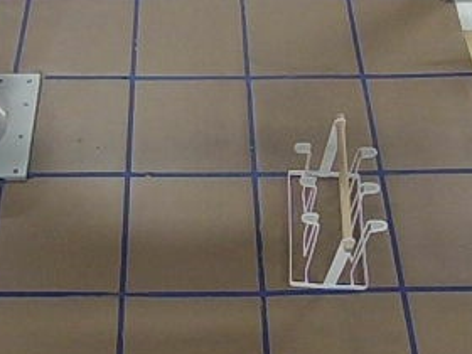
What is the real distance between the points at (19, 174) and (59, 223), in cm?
13.4
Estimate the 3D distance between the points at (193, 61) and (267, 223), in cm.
40.8
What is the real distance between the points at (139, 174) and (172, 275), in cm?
21.9
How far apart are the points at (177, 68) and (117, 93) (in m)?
0.141
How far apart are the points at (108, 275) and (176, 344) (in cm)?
17.0
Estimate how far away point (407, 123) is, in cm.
123.2
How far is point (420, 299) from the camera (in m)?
1.051
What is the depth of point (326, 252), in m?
1.094
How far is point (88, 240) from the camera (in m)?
1.115
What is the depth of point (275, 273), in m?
1.076
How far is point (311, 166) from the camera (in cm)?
117.8
